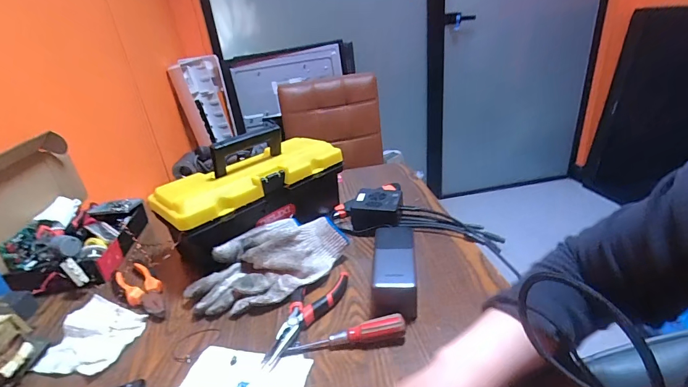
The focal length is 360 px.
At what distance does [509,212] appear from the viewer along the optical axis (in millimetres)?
2103

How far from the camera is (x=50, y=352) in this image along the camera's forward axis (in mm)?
421

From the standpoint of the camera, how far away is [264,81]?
64.32 inches

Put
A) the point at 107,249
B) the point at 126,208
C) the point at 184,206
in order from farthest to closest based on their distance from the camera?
the point at 126,208 → the point at 107,249 → the point at 184,206

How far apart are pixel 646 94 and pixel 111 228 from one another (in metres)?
2.337

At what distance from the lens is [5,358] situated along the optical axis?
380 millimetres

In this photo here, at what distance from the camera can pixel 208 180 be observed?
540 millimetres

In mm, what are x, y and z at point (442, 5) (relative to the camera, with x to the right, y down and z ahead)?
(526, -1006, 1944)

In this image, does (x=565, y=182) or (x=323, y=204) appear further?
(x=565, y=182)

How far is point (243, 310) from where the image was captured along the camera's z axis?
454mm

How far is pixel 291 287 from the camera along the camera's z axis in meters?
0.472

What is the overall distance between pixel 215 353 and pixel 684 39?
7.301 ft

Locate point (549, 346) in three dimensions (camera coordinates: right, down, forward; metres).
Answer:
(0.178, 0.133, 0.313)

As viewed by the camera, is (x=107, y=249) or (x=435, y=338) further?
(x=107, y=249)

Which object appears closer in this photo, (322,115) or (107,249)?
(107,249)

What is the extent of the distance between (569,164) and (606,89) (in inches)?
16.89

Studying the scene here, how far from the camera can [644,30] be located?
62.00 inches

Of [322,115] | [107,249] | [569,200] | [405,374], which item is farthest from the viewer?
[569,200]

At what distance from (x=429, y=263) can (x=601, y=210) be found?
199.1 cm

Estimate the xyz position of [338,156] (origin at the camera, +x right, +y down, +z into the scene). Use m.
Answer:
(-0.011, -0.066, 0.632)

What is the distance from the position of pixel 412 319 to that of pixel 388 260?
0.075 m

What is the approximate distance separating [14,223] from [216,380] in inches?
20.15

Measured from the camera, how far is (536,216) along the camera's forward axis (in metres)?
2.086
